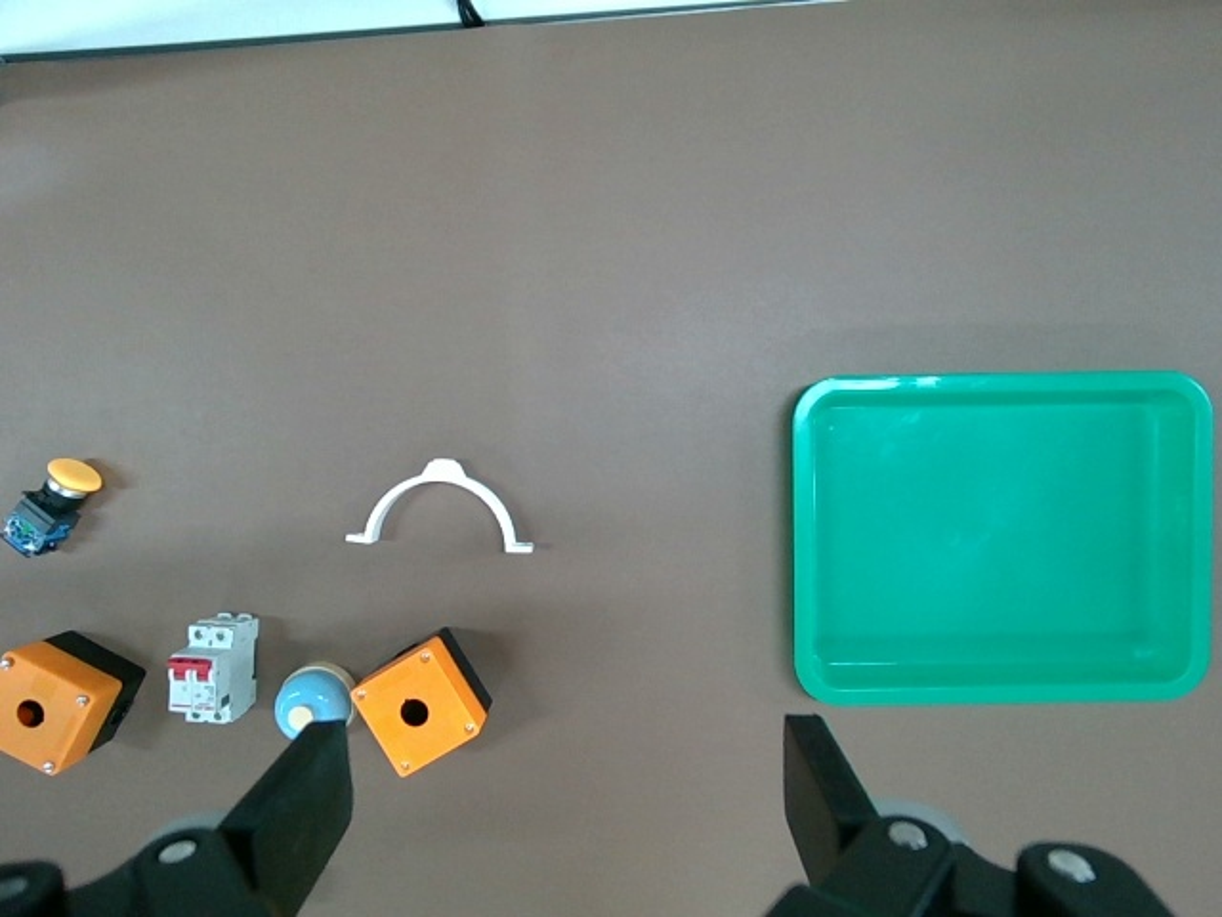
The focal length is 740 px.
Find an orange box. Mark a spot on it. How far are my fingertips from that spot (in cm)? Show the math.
Where the fingertips would meet: at (567, 730), depth ≈ 16.4 cm
Orange box: at (426, 702), depth ≈ 55.8 cm
Ahead = object depth - fingertip depth = 55.8 - 16.4 = 39.4 cm
Right of the fingertips ≈ -13.2 cm
Down from the fingertips ≈ 12.2 cm
Straight-line distance = √(ahead² + right² + down²) = √(39.4² + (-13.2)² + 12.2²) = 43.3 cm
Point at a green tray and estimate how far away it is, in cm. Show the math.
Pixel: (1003, 533)
Edges: (1001, 375), (1005, 700)
Apparent size = √((1005 - 1001)² + (700 - 375)²) = 325 px
Actual size ≈ 26.0 cm
Distance = focal length · actual size / apparent size = 740 · 26.0 / 325 = 59.2 cm
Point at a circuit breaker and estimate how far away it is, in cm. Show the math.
Pixel: (214, 682)
Edges: (212, 618), (212, 723)
Apparent size = 723 - 618 = 105 px
Actual size ≈ 8.1 cm
Distance = focal length · actual size / apparent size = 740 · 8.1 / 105 = 57.1 cm
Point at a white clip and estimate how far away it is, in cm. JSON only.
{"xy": [443, 469], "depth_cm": 60.2}
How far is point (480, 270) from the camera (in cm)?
60.6
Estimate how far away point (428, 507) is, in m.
0.616
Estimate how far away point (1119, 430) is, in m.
0.604
